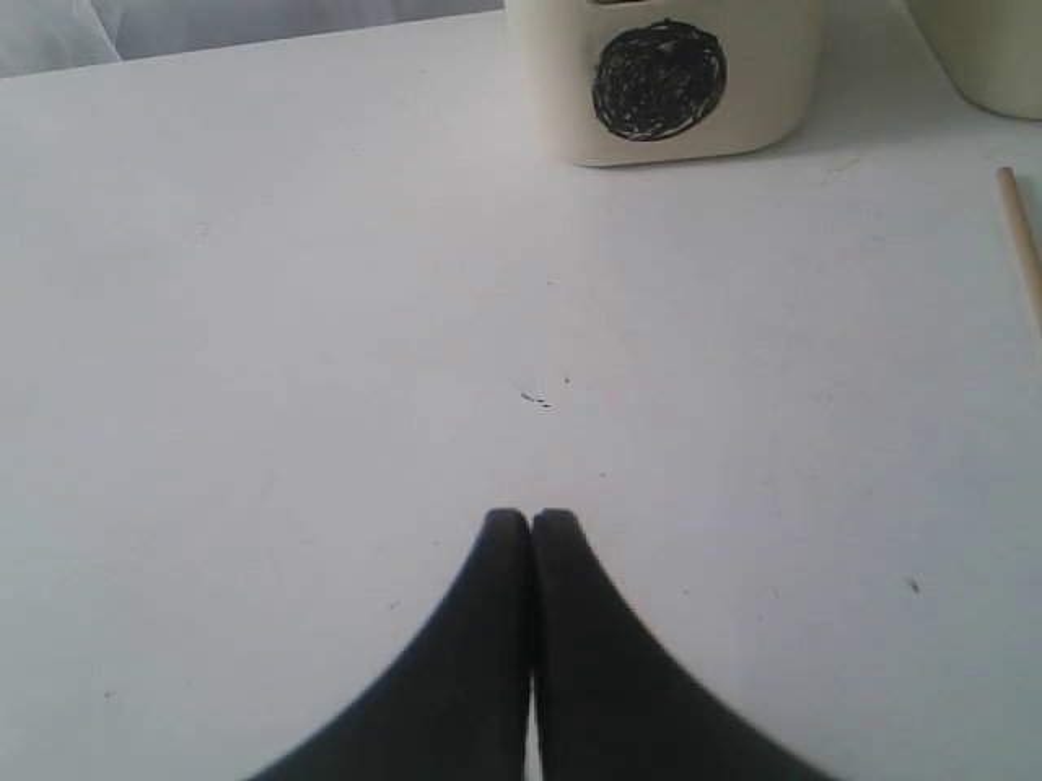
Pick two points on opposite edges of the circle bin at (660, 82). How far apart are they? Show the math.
Real span: about 14.4 cm
Edges: (525, 82), (813, 82)
Apparent span = 813 - 525 = 288 px
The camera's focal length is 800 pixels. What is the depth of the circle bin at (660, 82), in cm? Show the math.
Depth = focal length * real span / apparent span = 800 * 14.4 / 288 = 40.0 cm
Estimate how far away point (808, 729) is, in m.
0.213
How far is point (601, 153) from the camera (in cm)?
43.1
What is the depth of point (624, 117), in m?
0.408
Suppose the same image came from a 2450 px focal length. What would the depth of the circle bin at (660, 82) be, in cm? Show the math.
Depth = focal length * real span / apparent span = 2450 * 14.4 / 288 = 122.5 cm
